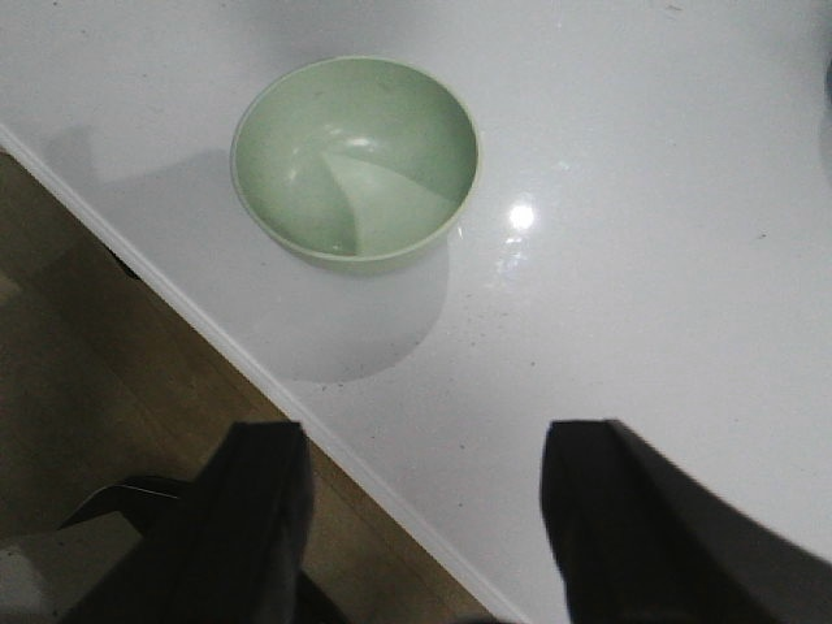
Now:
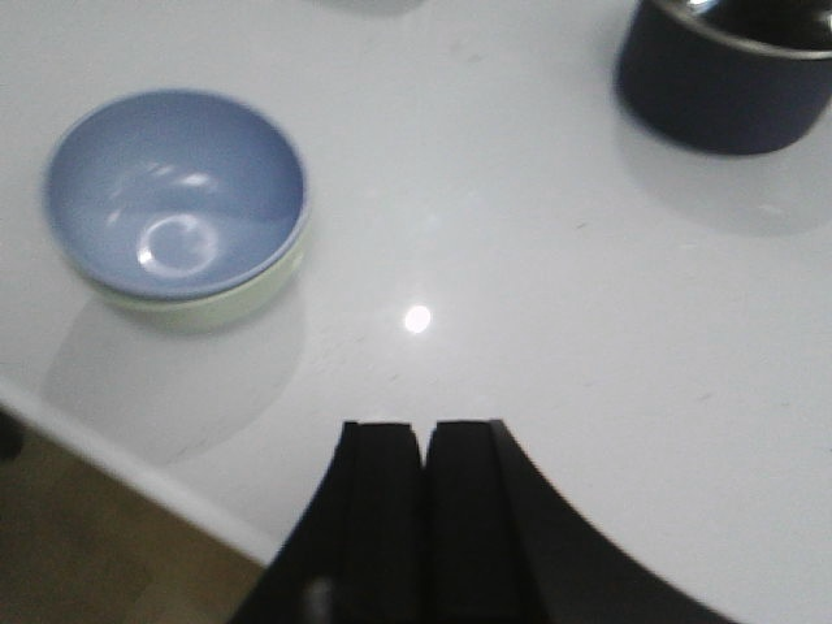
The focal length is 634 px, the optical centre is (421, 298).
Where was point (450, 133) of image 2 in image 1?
[634, 95]
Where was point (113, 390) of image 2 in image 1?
[264, 316]
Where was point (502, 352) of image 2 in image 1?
[645, 361]
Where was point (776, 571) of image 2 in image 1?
out of view
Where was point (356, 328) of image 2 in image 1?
[500, 302]
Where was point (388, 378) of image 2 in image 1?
[523, 363]
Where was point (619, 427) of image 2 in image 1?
[752, 467]
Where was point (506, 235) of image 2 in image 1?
[673, 230]
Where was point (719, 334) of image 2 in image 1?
out of view
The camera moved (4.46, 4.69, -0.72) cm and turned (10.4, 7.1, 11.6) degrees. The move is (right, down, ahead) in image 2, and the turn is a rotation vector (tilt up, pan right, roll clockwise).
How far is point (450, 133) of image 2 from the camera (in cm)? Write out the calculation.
In image 1: (634, 95)
Lens distortion: small
Without the rotation = (634, 95) rotated by (-10.4, -7.1, -11.6) degrees = (512, 192)
Parallax in x = 512 - 450 = 62 px
Pixels from centre = 512 - 421 = 91 px
Depth = (focal length * move right - pixels from centre * move ahead) / parallax = (634 * 4.46 - 91 * (-0.72)) / 62 = (2827.64 - (-65.52)) / 62 = 2893.16 / 62 = 46.7 cm
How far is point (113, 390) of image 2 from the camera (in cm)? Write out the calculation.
In image 1: (264, 316)
Lens distortion: small
Without the rotation = (264, 316) rotated by (-10.4, -7.1, -11.6) degrees = (192, 478)
Parallax in y = 478 - 390 = 88 px
Pixels from centre = 478 - 298 = 180 px
Depth = (focal length * move down - pixels from centre * move ahead) / parallax = (634 * 4.69 - 180 * (-0.72)) / 88 = (2973.46 - (-129.6)) / 88 = 3103.06 / 88 = 35.3 cm
